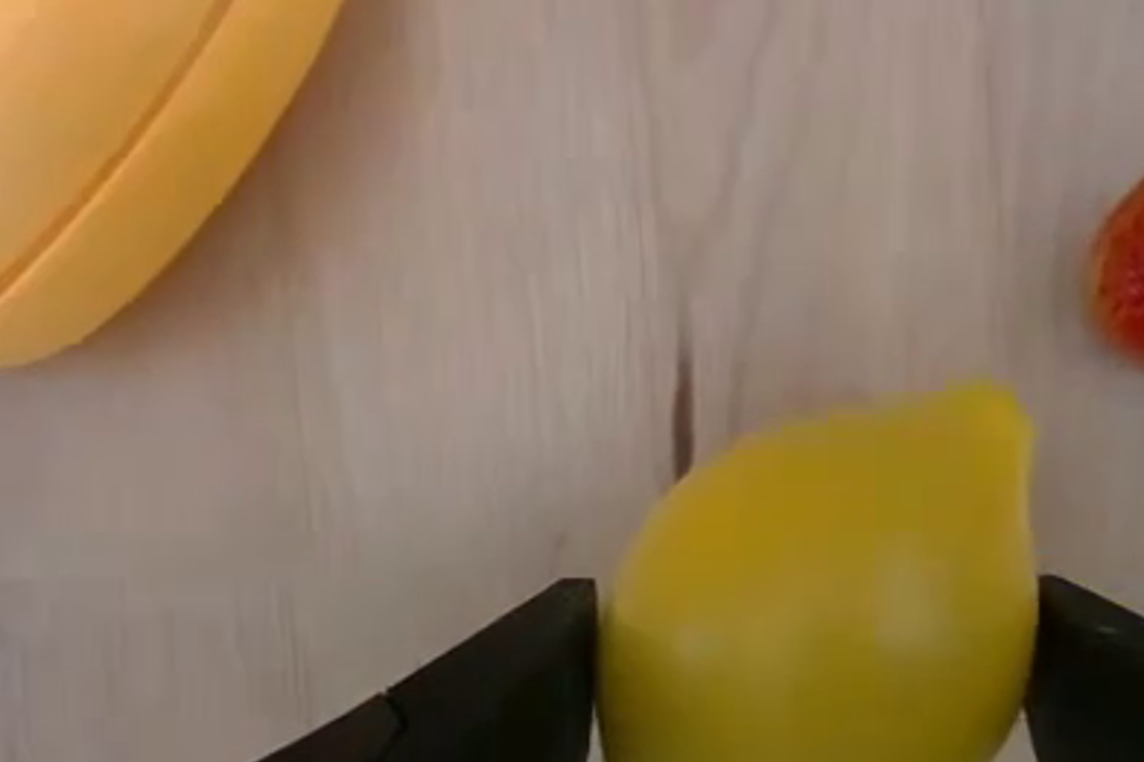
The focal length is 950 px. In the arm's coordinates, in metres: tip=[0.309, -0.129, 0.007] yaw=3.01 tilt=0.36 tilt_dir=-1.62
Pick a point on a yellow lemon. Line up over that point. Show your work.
Yellow lemon: pixel (824, 670)
Going straight down, the gripper lands at: (784, 624)
Offset right in the image ≈ 0.002 m
Offset up in the image ≈ -0.001 m
Image right, in the arm's axes = (cos(yaw), sin(yaw)) = (cos(3.01), sin(3.01)) = (-0.991, 0.131)
Image up, in the arm's axes = (-sin(yaw), cos(yaw)) = (-0.131, -0.991)
Move = offset right · image right + offset up · image up = 0.002 · (-0.991, 0.131) + (-0.001) · (-0.131, -0.991) = (-0.002, 0.001) m
Goal = tip + move = (0.309, -0.129) + (-0.002, 0.001) = (0.307, -0.128) m
Length of the move = √((-0.002)² + 0.001²) = 0.002 m
Lined up to begin with (within 0.02 m)? 0.002 < 0.02, so yes
